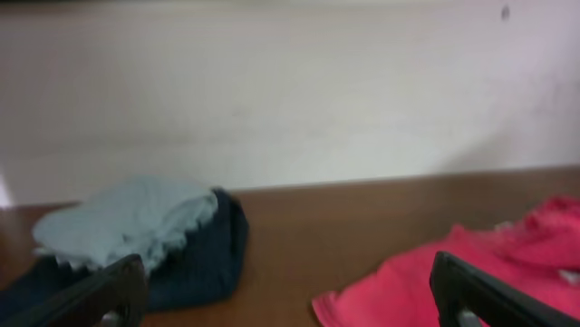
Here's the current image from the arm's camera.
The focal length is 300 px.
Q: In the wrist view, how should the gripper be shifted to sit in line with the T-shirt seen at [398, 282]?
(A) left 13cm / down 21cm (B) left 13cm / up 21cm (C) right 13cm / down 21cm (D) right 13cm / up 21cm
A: C
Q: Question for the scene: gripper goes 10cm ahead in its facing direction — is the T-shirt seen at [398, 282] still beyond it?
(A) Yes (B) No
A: A
